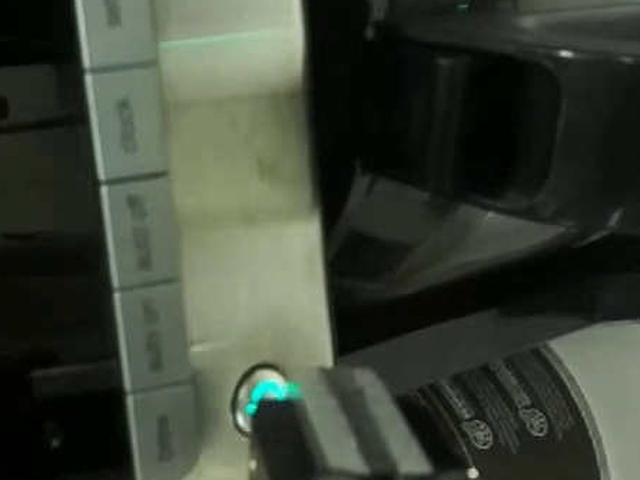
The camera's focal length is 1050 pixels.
How far off is the black control panel seen at (x=2, y=429) from whoever took this picture, in mm? Answer: 148 mm
Can you see whether the spot at pixel (x=370, y=101) or the end key seen at (x=166, y=437) is farther from the camera? Answer: the spot at pixel (x=370, y=101)
how far is it the round lit button seen at (x=262, y=396) to the black control panel seen at (x=2, y=429)
Measure in mm. Answer: 42 mm
Which one is more in the foreground, the spot at pixel (x=543, y=424) or the round lit button seen at (x=262, y=396)? Answer: the round lit button seen at (x=262, y=396)
What's the as-the-crow-flies distance from the grey labelled keys seen at (x=132, y=195) to the end key seen at (x=166, y=437), in mm? Answer: 38 mm
Which is nearer to the camera, would you say: the spot at pixel (x=241, y=242) or the spot at pixel (x=342, y=166)? Answer: the spot at pixel (x=241, y=242)
depth check: the grey labelled keys seen at (x=132, y=195) beyond the spot at pixel (x=481, y=49)? Answer: no
How far is the spot at pixel (x=235, y=304) from me, looking through this camera, in mm? Answer: 170 mm
